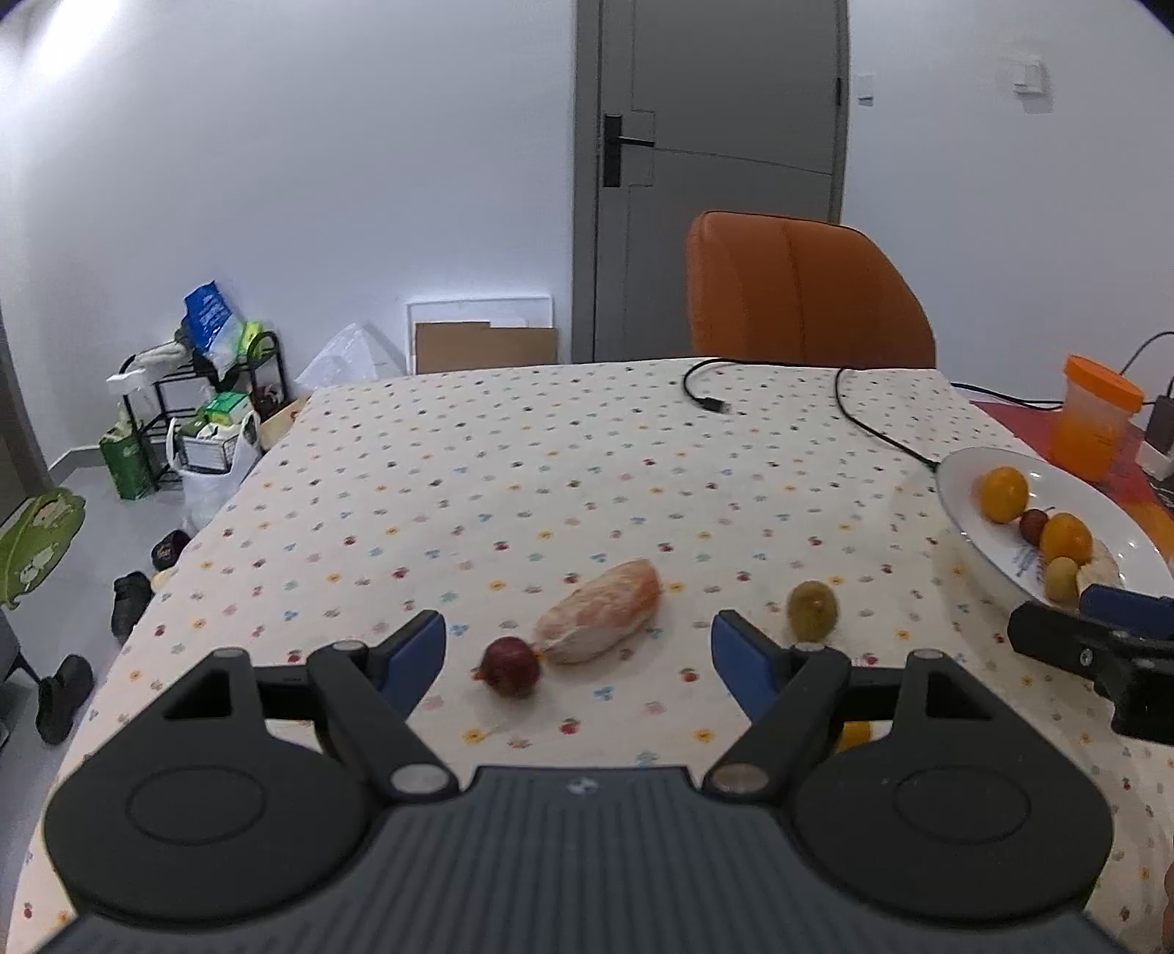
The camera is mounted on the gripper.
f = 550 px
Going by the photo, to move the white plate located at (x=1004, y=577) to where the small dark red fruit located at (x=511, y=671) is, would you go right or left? Left.
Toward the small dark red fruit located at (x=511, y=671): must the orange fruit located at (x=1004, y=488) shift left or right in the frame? Left.
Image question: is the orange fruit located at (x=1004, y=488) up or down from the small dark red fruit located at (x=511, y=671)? Up.
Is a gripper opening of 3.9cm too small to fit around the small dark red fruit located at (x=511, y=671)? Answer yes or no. No.
